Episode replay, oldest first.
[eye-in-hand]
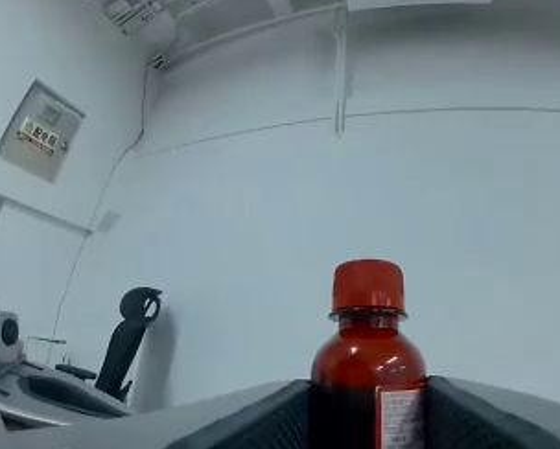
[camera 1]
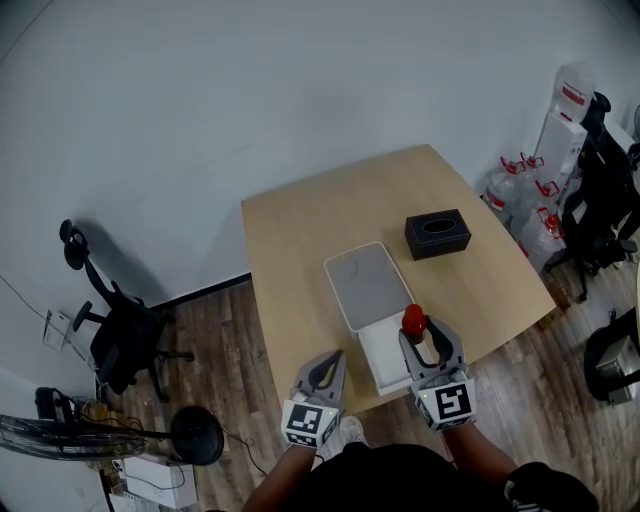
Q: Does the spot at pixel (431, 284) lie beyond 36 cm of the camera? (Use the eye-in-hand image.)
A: Yep
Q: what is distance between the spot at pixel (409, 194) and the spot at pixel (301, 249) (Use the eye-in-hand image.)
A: Approx. 52.2 cm
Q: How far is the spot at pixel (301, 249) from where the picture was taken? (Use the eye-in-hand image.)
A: Approx. 121.5 cm
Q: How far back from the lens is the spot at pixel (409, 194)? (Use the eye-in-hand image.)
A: Approx. 105.1 cm
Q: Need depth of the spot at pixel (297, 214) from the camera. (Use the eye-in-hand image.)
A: Approx. 128.5 cm
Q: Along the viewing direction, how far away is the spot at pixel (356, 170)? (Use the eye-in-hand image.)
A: Approx. 121.5 cm
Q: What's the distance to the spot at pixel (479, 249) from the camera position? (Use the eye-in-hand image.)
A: Approx. 83.4 cm
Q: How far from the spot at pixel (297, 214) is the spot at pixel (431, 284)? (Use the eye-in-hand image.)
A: Approx. 66.6 cm
